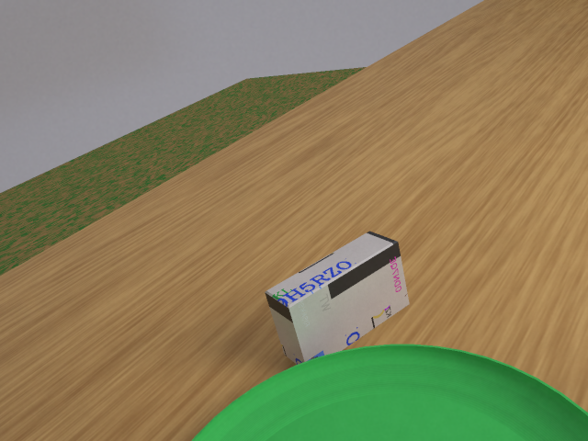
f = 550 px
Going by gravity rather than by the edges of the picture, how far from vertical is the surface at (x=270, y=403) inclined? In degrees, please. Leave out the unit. 62
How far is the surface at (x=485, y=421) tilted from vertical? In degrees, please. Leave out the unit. 90
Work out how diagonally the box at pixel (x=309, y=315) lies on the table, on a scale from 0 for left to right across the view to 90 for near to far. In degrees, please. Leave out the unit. 35
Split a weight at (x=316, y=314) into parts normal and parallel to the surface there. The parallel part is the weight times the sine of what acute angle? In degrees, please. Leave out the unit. 90
